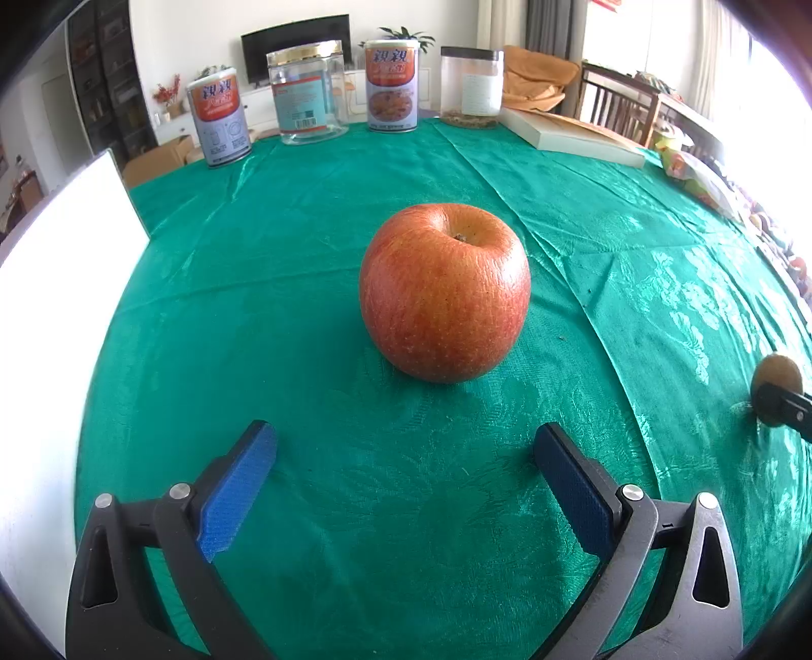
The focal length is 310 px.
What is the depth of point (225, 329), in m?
0.14
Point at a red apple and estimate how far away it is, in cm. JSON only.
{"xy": [444, 285], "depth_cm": 8.8}
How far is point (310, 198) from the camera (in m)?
0.22
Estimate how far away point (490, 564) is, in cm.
8.4
